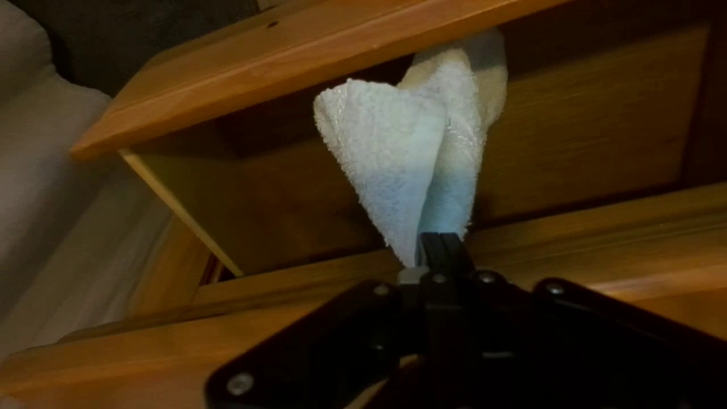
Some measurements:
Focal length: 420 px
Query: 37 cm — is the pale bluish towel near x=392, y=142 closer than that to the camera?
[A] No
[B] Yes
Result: B
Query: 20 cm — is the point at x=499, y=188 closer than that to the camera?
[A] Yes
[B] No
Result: B
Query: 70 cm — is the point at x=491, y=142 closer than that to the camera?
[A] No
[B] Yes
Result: B
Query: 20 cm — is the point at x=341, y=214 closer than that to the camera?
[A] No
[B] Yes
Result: A
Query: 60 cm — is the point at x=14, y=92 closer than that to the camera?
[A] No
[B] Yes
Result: A
